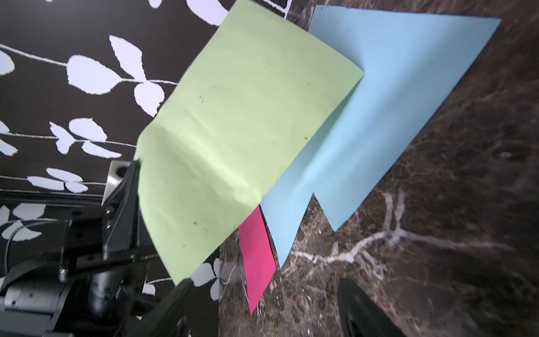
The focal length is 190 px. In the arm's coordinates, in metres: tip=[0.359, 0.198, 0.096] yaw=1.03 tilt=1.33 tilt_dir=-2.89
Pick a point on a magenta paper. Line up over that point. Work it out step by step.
Magenta paper: pixel (258, 263)
Going straight down, the gripper lands at: (392, 271)
Offset right in the picture ~ -0.253 m
Offset up in the picture ~ -0.027 m (measured in the arm's xy plane; from this camera angle, the point appears above the landing spot)
Picture right, in the arm's axes = (cos(yaw), sin(yaw)) = (cos(1.03), sin(1.03)) = (0.515, 0.857)
Picture up, in the arm's axes = (-sin(yaw), cos(yaw)) = (-0.857, 0.515)
Move = offset right * picture right + offset up * picture up = -0.253 * (0.515, 0.857) + (-0.027) * (-0.857, 0.515) = (-0.107, -0.231) m
Target = tip + move = (0.359, 0.198) + (-0.107, -0.231) = (0.252, -0.033) m
Length of the move = sqrt((-0.107)**2 + (-0.231)**2) = 0.255 m
Lined up before the move (within 0.02 m)? 0.255 >= 0.02, so no
